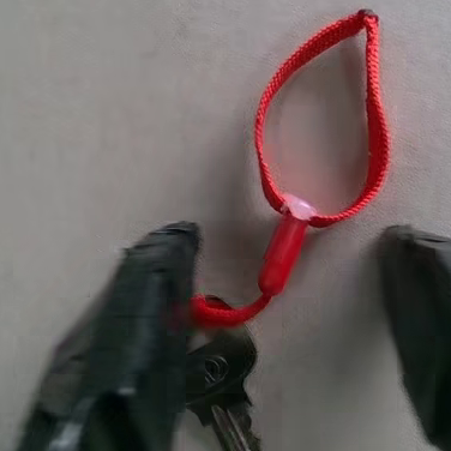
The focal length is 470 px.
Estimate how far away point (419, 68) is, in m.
0.107
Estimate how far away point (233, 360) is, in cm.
10.0
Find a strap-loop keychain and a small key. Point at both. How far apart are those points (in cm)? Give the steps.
Strap-loop keychain: at (282, 254), depth ≈ 9.7 cm
Small key: at (221, 364), depth ≈ 10.0 cm
Difference in the image plane ≈ 2.7 cm
Depth difference = 10.0 - 9.7 = 0.3 cm
Total distance = √(difference in the image plane² + depth difference²) = √(2.7² + 0.3²) = 2.7 cm
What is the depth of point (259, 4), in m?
0.118
